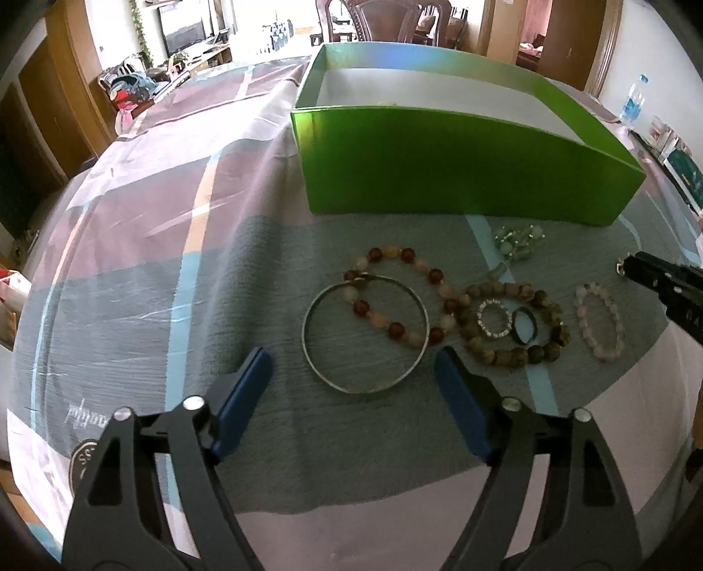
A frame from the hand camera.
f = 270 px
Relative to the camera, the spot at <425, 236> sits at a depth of 158 mm.
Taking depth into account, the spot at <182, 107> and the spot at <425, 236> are 437 mm apart.
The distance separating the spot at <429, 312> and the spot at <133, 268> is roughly 204 mm.
